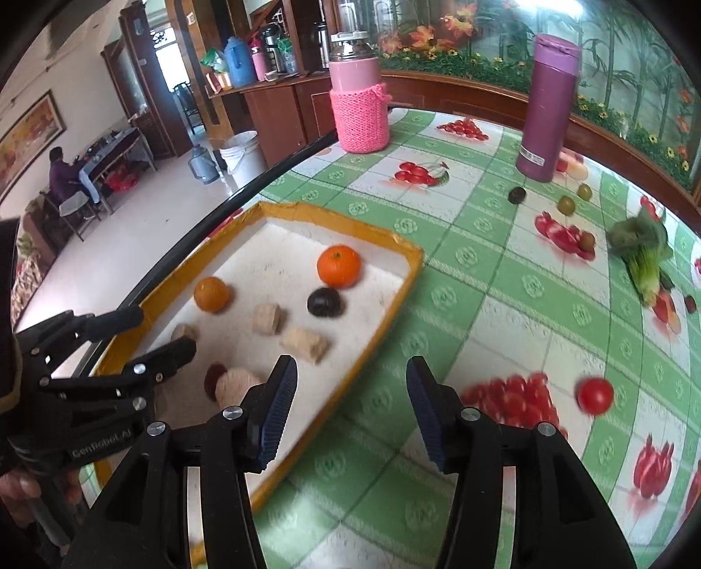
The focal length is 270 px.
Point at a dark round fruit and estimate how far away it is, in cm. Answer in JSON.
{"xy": [324, 303], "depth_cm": 19.5}
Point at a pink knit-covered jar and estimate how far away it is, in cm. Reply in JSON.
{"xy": [359, 95], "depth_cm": 27.8}
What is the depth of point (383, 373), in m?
0.177
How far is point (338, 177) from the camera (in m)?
0.325
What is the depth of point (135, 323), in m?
0.163
